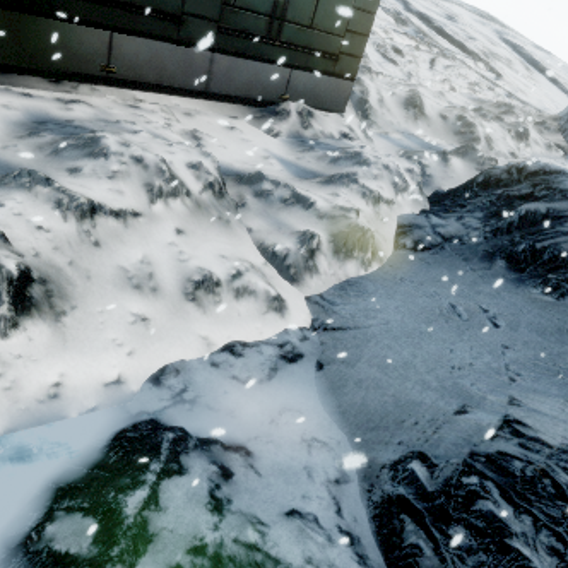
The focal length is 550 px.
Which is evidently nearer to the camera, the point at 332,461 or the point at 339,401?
the point at 332,461

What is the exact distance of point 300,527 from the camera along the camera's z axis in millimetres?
4136

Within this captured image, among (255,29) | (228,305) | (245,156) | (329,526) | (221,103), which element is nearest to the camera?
(329,526)

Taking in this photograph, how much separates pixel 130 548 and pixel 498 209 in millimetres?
8734

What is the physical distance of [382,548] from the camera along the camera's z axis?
428 centimetres

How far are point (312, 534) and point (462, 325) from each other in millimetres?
3804

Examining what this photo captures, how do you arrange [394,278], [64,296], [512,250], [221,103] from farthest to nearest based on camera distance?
[221,103], [512,250], [394,278], [64,296]

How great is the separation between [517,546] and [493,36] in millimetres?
45643

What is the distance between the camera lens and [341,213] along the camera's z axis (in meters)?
8.09

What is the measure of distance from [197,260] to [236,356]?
4.23 feet

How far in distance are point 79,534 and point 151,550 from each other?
478mm

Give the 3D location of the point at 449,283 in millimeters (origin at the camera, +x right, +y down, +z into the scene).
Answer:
(2479, 4, 7984)

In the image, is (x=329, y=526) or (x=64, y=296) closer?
(x=329, y=526)

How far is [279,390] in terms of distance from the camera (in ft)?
18.8

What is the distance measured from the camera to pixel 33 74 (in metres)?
8.64

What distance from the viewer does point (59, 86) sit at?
30.9 ft

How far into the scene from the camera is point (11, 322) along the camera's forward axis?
16.0 ft

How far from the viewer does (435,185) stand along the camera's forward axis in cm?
1186

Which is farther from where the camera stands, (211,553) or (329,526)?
(329,526)

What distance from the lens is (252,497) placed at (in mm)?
4299

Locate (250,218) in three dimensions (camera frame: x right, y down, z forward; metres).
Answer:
(-0.44, -0.92, 7.95)

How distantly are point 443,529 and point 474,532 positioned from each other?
269mm

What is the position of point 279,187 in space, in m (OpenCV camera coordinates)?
(-0.03, -1.41, 8.23)
